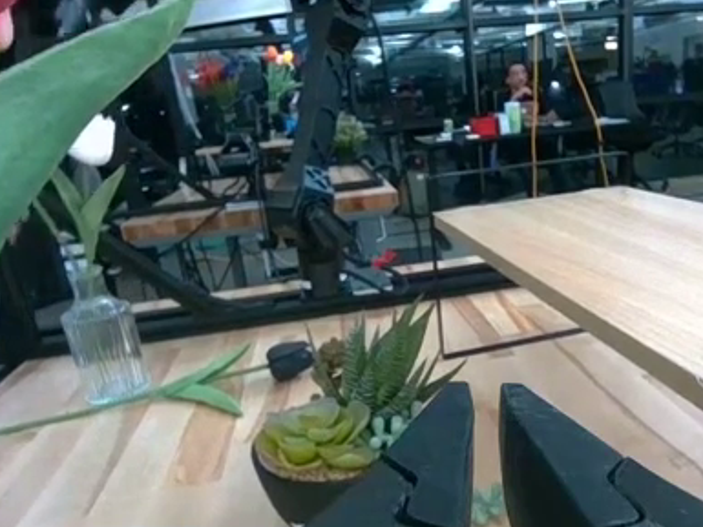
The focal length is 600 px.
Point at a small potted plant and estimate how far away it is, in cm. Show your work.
Location: (320, 442)
Edge pixels: (263, 488), (428, 323)
Size in pixels = √((428 - 263)² + (488 - 323)²) = 233 px
Actual size ≈ 13.9 cm
Depth = focal length × actual size / size in pixels = 600 × 13.9 / 233 = 35.8 cm
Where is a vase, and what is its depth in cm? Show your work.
Location: (101, 332)
Edge pixels: (80, 263), (121, 397)
Size in pixels = √((121 - 80)² + (397 - 263)²) = 140 px
Actual size ≈ 13.5 cm
Depth = focal length × actual size / size in pixels = 600 × 13.5 / 140 = 57.9 cm
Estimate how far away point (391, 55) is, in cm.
386.1
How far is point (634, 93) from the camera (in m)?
3.83
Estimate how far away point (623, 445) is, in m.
0.42
